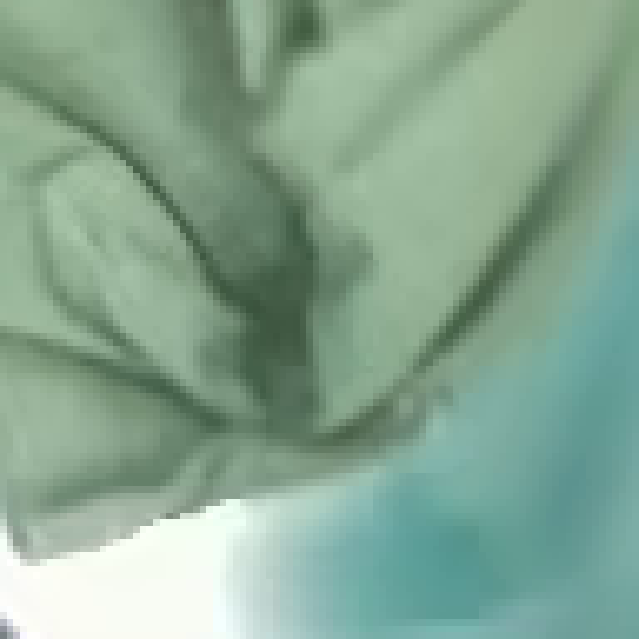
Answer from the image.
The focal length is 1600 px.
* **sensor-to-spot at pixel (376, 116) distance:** 28.6 cm
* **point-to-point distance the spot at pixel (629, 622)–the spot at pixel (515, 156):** 13.4 cm
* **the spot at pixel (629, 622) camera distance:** 36.5 cm
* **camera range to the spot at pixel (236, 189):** 31.1 cm
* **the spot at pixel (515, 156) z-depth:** 28.2 cm
